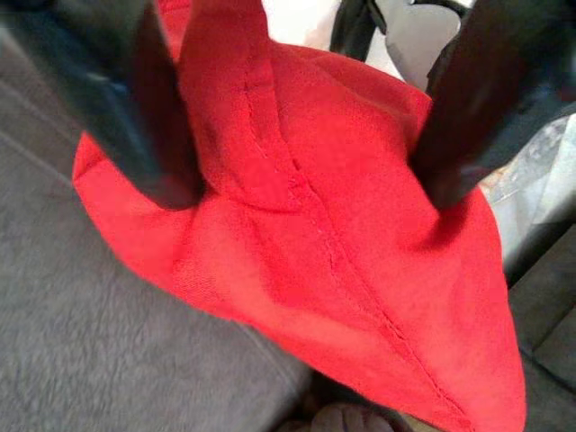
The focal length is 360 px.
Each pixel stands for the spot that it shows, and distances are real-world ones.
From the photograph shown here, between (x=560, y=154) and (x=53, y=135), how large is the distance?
1109 mm

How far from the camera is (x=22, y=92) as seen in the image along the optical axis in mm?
176

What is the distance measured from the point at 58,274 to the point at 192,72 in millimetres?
131

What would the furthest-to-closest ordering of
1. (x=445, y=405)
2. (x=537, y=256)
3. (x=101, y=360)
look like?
(x=537, y=256) > (x=101, y=360) > (x=445, y=405)

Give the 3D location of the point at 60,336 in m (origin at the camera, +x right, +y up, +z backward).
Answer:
(-0.103, -0.054, -0.157)

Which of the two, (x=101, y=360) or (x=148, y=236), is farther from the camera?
(x=101, y=360)

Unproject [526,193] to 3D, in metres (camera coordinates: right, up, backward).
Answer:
(0.620, 0.056, -0.918)

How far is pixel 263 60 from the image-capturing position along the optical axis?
7.1cm

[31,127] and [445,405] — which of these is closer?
[445,405]

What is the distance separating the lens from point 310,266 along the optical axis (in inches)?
3.23

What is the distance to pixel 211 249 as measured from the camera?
0.094m

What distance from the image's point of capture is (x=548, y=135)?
0.869 metres

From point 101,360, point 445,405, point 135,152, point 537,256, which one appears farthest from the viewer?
point 537,256

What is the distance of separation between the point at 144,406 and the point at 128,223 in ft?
0.403

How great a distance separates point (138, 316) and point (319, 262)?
5.25 inches

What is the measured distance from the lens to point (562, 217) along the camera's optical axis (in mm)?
1010

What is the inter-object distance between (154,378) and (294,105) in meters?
0.171

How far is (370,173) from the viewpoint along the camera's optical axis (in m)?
0.074

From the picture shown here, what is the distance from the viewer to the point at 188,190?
3.19 inches

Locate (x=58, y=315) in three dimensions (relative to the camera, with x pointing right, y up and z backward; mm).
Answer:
(-103, -44, -155)

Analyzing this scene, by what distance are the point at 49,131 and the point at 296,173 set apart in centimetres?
16.3

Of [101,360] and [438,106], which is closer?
[438,106]

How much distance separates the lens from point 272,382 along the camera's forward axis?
23.8 centimetres
